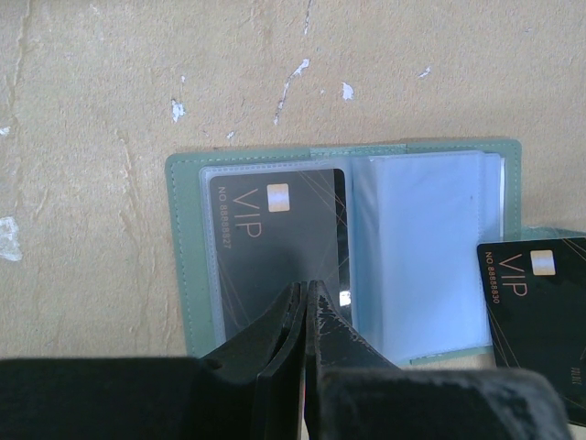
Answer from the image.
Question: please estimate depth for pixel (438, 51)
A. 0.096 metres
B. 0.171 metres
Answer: B

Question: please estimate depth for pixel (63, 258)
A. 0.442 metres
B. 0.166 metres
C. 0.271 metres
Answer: B

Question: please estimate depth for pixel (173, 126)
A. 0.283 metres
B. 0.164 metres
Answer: B

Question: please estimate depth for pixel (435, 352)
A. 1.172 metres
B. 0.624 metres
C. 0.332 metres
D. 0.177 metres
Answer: D

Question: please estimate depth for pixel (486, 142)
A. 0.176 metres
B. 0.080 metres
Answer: A

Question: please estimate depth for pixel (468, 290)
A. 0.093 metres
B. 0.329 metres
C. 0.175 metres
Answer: C

